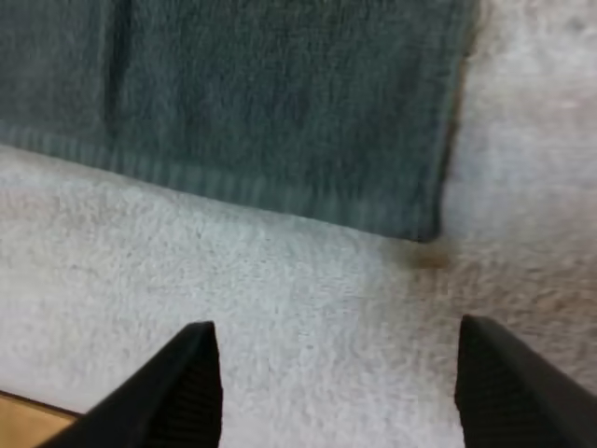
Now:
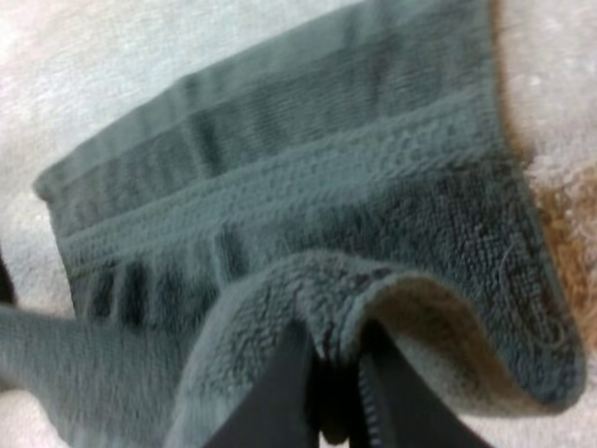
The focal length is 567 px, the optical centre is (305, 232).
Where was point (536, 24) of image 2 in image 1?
out of view
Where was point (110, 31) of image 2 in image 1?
out of view
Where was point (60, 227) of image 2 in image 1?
out of view
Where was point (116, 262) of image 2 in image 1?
out of view
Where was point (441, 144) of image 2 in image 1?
out of view
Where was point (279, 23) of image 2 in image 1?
out of view
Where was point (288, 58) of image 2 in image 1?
out of view
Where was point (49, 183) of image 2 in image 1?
out of view
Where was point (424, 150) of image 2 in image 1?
out of view
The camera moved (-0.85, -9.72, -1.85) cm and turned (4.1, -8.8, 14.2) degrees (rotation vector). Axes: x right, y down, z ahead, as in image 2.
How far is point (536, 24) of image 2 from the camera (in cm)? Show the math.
In image 1: out of view, so can't triangulate
Depth ≈ 18.6 cm
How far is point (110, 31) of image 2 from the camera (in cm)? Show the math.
In image 1: out of view, so can't triangulate
Depth ≈ 31.6 cm
